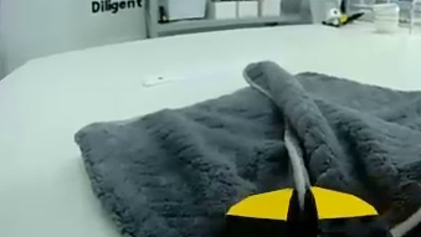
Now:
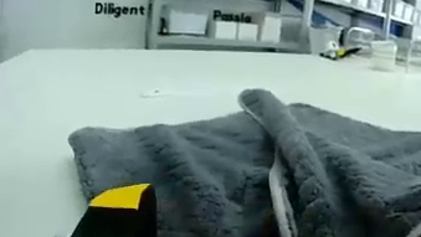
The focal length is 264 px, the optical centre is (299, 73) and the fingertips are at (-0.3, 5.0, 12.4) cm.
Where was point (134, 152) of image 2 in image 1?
[143, 141]
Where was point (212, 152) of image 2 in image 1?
[221, 130]
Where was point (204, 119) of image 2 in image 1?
[210, 99]
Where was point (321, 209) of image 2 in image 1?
[334, 180]
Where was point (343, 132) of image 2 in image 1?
[353, 96]
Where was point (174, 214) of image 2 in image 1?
[186, 199]
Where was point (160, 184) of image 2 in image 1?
[171, 169]
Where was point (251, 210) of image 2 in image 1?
[265, 186]
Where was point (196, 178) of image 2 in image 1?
[205, 158]
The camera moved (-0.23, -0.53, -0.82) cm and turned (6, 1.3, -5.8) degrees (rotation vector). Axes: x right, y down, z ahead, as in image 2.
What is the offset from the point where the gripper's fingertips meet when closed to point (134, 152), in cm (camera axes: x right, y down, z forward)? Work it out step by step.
Match in image 1: (143, 141)
Lens distortion: too large to triangulate
Estimated depth: about 19.5 cm
Right of the camera: about -14.8 cm
Down from the camera: about 7.0 cm
Offset = (right, down, depth) - fingertips = (-14.8, 7.0, 19.5) - (-0.3, 5.0, 12.4) = (-14.5, 2.0, 7.1) cm
Would the fingertips close on that exact spot? no
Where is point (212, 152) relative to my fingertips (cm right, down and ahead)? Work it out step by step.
Match in image 1: (221, 130)
Lens distortion: too large to triangulate
Estimated depth: about 23.3 cm
Right of the camera: about -8.2 cm
Down from the camera: about 7.4 cm
Offset = (right, down, depth) - fingertips = (-8.2, 7.4, 23.3) - (-0.3, 5.0, 12.4) = (-7.9, 2.4, 10.9) cm
Would the fingertips close on that exact spot? no
